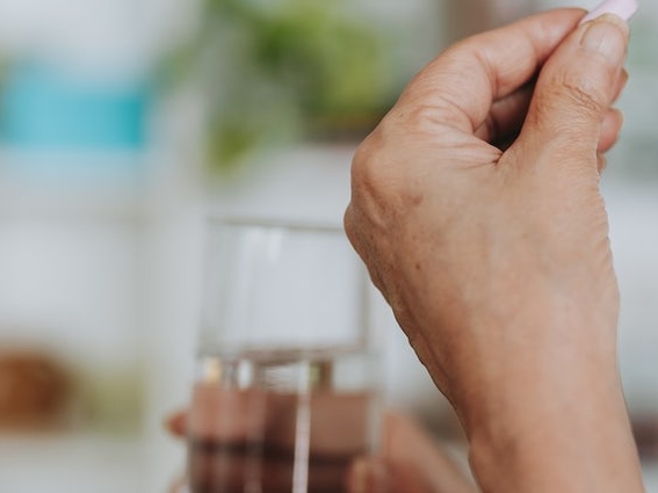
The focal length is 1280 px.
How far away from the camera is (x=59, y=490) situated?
2716 millimetres

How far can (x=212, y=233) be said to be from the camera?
0.89 m

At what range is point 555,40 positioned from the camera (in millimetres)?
729

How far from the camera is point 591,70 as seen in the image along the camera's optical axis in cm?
67

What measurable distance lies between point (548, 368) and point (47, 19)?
2574 mm

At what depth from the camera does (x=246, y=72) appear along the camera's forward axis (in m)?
2.47

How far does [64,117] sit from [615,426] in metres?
2.30

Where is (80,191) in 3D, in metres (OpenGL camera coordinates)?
(-0.51, 0.11, -2.71)

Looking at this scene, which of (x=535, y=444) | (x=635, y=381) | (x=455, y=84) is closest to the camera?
(x=535, y=444)

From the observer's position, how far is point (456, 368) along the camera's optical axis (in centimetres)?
59

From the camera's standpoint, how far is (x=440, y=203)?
627mm

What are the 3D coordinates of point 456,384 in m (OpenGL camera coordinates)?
(0.06, -0.06, -0.59)

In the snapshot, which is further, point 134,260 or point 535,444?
point 134,260

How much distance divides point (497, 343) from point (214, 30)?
1986mm

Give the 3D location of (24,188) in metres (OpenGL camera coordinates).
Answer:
(-0.62, 0.12, -2.74)

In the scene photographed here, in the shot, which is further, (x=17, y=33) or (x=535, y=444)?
(x=17, y=33)

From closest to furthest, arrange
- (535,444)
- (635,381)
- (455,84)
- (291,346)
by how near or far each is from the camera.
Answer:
1. (535,444)
2. (455,84)
3. (291,346)
4. (635,381)

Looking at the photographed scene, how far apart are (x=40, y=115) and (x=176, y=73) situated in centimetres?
40

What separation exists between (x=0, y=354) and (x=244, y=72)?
85cm

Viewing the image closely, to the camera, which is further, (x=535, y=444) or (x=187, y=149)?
(x=187, y=149)

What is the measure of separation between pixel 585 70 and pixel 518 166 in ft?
0.28

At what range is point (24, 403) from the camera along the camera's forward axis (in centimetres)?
279

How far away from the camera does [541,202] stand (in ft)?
1.96
